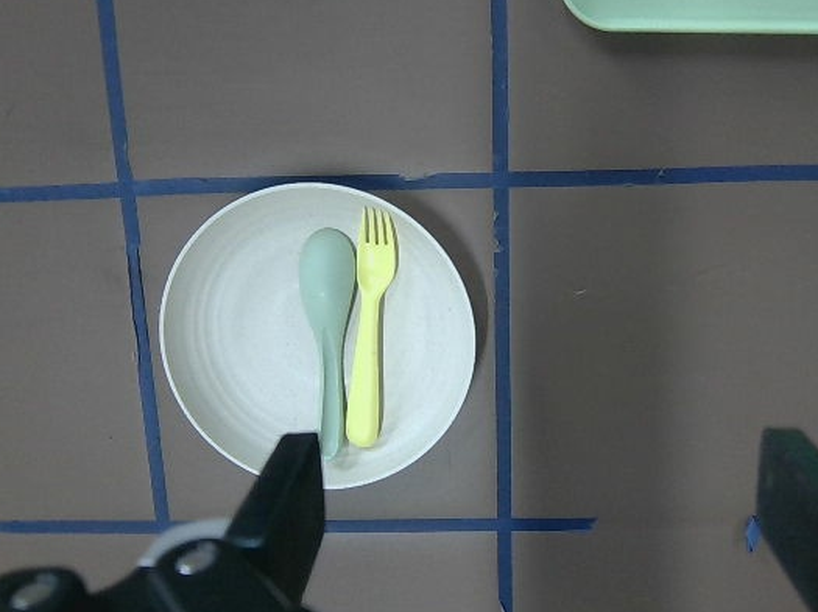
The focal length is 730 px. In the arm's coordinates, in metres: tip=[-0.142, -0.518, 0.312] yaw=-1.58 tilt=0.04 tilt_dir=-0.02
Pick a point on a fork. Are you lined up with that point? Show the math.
Fork: at (377, 242)
Spot straight below the gripper: (515, 255)
Offset right in the picture ≈ -0.086 m
Offset up in the picture ≈ 0.011 m
Picture right, in the arm's axes = (cos(yaw), sin(yaw)) = (cos(-1.58), sin(-1.58)) = (-0.009, -1.000)
Picture up, in the arm's axes = (-sin(yaw), cos(yaw)) = (1.000, -0.009)
Move = offset right × picture right + offset up × picture up = -0.086 × (-0.009, -1.000) + 0.011 × (1.000, -0.009) = (0.012, 0.086) m
New position = tip + move = (-0.142, -0.518) + (0.012, 0.086) = (-0.130, -0.432) m
Length of the move = √(0.012² + 0.086²) = 0.087 m
Lined up (within 0.02 m)? 0.087 ≥ 0.02, so no
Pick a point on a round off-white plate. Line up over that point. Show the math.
Round off-white plate: at (240, 355)
Spot straight below the gripper: (515, 255)
Offset right in the picture ≈ -0.182 m
Offset up in the picture ≈ -0.065 m
Picture right, in the arm's axes = (cos(yaw), sin(yaw)) = (cos(-1.58), sin(-1.58)) = (-0.009, -1.000)
Picture up, in the arm's axes = (-sin(yaw), cos(yaw)) = (1.000, -0.009)
Move = offset right × picture right + offset up × picture up = -0.182 × (-0.009, -1.000) + (-0.065) × (1.000, -0.009) = (-0.063, 0.183) m
New position = tip + move = (-0.142, -0.518) + (-0.063, 0.183) = (-0.205, -0.335) m
Length of the move = √((-0.063)² + 0.183²) = 0.194 m
Lined up before the move (within 0.02 m)? 0.194 ≥ 0.02, so no
